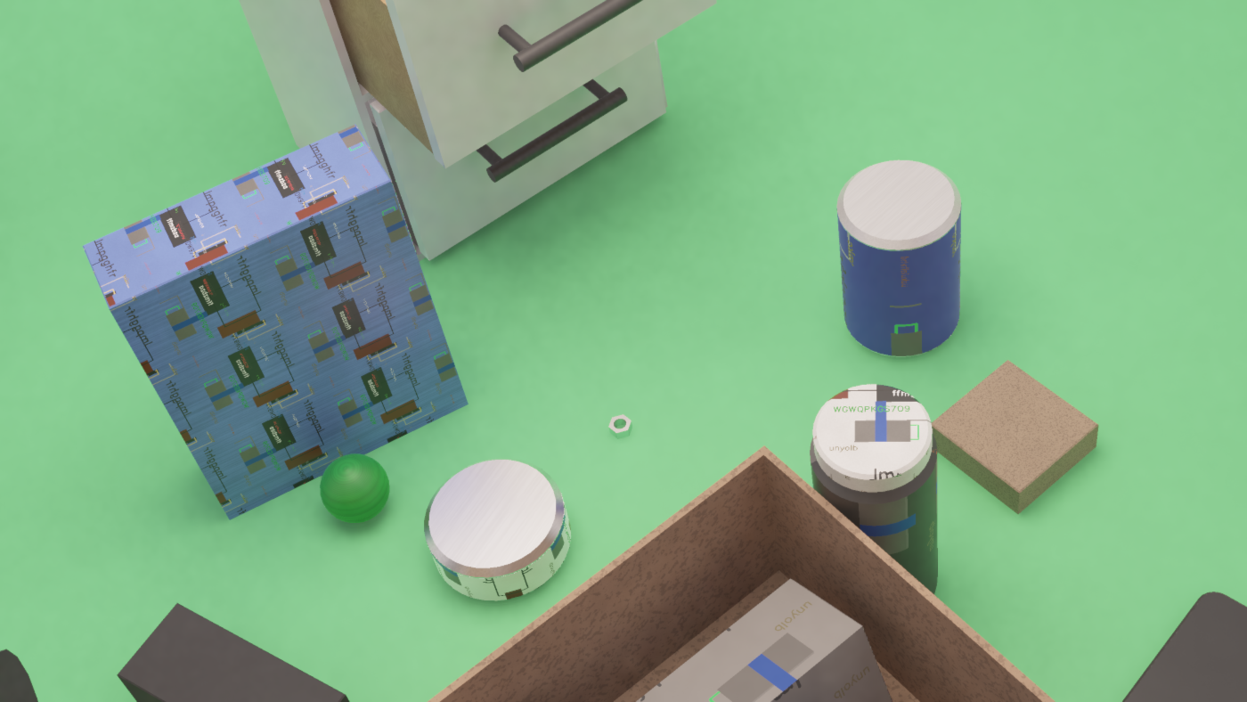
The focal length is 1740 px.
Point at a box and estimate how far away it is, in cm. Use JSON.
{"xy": [282, 319], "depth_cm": 100.8}
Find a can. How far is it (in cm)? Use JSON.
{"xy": [498, 529], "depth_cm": 102.8}
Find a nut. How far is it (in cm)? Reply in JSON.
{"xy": [621, 431], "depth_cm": 109.6}
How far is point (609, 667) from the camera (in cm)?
95.7
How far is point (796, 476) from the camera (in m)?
0.920
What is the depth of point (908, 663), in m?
0.937
